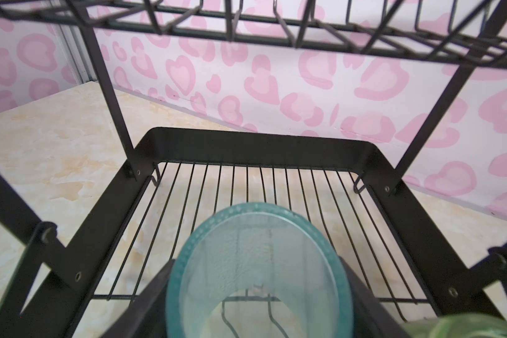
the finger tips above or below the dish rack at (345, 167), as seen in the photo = Below.
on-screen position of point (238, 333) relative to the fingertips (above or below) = Below.
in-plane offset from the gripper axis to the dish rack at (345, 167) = Right by 12.8 cm and down by 5.8 cm.
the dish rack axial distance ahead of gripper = 18.6 cm.
